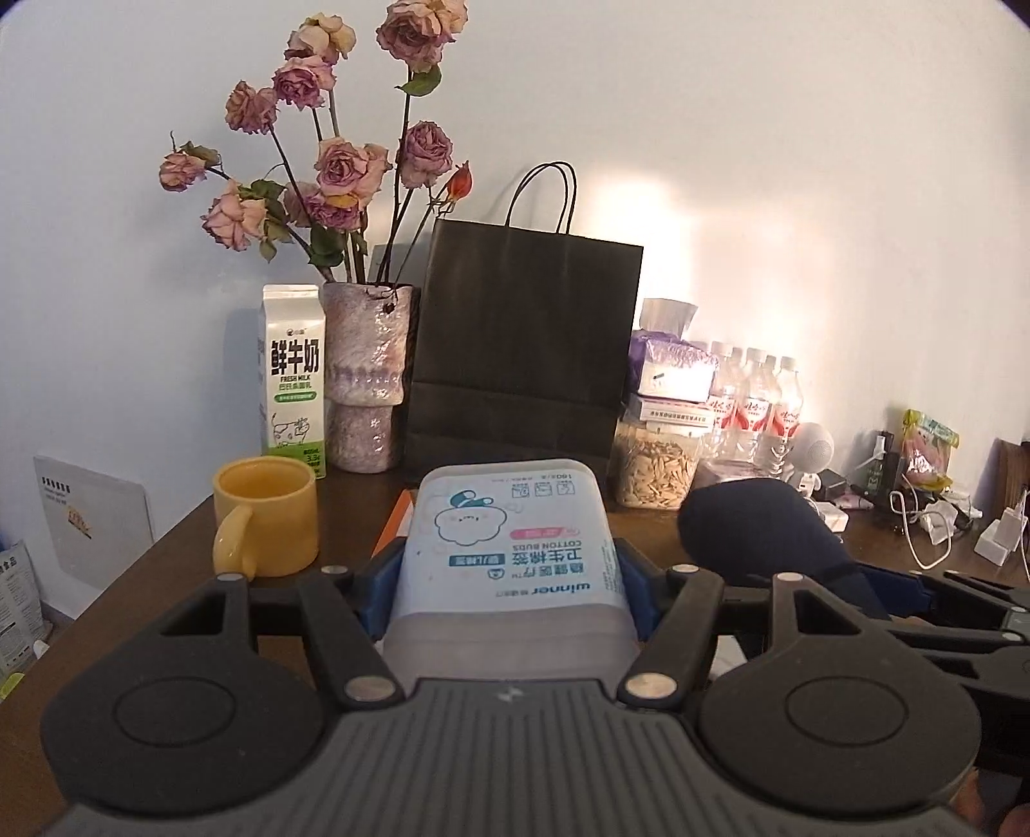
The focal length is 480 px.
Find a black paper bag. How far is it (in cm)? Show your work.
Position in the image: (527, 315)
Edges: (421, 309), (630, 337)
Size in the image = √((630 - 421)² + (337 - 309)²) = 211 px
Real size ≈ 24.8 cm
Distance = focal length × real size / size in the image = 480 × 24.8 / 211 = 56.4 cm
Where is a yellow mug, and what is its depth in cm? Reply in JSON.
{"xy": [266, 504], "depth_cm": 34.2}
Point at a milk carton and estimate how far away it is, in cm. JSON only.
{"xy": [291, 347], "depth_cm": 49.7}
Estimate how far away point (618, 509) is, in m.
0.606
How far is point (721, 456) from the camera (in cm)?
67.1
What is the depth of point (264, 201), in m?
0.430
